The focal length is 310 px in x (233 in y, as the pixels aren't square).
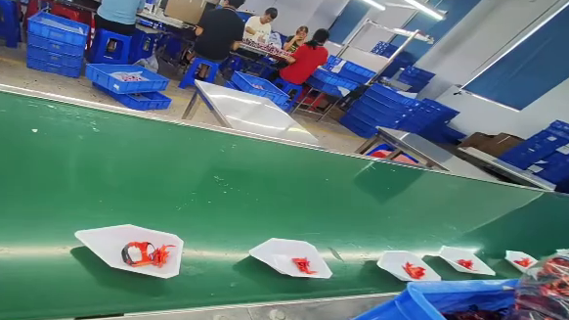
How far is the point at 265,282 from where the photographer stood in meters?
0.400

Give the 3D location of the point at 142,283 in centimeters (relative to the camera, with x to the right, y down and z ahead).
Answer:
(-15.4, 18.3, 29.7)

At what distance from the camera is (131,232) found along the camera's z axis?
321 millimetres

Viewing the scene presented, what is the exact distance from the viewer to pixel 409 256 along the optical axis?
2.119 ft

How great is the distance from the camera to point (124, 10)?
2.247 meters

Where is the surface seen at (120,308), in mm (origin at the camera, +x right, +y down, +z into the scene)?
(-165, 204, 266)

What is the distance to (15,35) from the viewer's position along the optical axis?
6.886 feet

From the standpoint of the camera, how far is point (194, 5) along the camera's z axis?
276.9 cm

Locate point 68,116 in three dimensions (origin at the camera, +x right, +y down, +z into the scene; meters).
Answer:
(-0.419, -0.120, 0.524)

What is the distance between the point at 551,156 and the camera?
7.245 metres

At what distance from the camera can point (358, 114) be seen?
182.72 inches

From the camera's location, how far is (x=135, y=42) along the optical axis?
2.949 metres
